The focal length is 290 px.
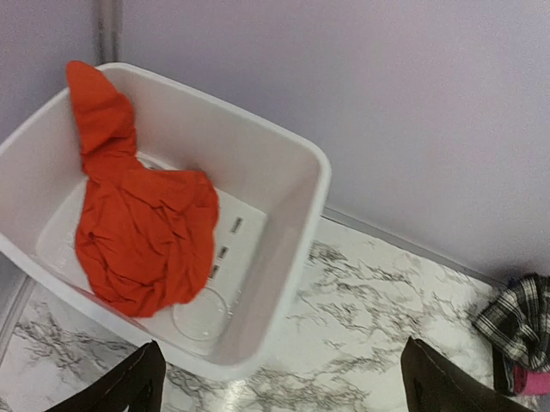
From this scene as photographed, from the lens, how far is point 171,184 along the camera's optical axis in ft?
1.22

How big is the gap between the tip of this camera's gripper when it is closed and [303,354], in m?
0.32

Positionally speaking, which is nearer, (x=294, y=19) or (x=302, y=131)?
(x=294, y=19)

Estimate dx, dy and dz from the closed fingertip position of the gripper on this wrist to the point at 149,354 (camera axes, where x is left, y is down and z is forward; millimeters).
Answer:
(46, -4, -9)

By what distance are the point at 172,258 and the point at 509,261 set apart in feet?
2.27

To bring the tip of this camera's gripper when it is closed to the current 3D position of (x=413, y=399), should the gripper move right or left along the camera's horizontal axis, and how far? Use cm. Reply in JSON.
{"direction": "right", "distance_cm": 4.5}

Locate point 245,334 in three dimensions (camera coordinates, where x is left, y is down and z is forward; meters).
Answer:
(0.033, 0.117, 0.258)

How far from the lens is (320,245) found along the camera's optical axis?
1.563 feet

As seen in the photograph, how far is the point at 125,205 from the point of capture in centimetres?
34.0

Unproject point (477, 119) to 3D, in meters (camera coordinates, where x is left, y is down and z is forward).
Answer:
(-0.264, -0.124, 0.314)

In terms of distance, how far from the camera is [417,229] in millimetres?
518

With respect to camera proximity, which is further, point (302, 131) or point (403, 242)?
point (403, 242)

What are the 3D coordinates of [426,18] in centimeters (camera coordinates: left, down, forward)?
(-16.0, -21.2, 24.1)

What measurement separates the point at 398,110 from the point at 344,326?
32.2 centimetres

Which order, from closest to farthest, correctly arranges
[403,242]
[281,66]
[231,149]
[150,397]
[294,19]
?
[150,397]
[294,19]
[281,66]
[231,149]
[403,242]

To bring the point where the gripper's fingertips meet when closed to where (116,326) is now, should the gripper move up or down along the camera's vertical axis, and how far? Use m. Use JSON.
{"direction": "down", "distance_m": 0.032}

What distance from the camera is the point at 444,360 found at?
7.1 cm

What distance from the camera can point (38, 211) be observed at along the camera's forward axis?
0.977 feet

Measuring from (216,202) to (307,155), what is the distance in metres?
0.15

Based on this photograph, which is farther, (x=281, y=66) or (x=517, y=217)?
(x=517, y=217)

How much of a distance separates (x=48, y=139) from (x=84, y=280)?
0.19 meters

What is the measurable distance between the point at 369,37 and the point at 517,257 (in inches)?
23.00

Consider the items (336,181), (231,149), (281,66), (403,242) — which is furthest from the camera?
(403,242)

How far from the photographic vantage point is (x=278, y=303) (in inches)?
9.07

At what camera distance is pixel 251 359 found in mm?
199

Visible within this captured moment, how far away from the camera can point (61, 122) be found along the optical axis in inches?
11.41

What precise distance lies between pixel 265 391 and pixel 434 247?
437 millimetres
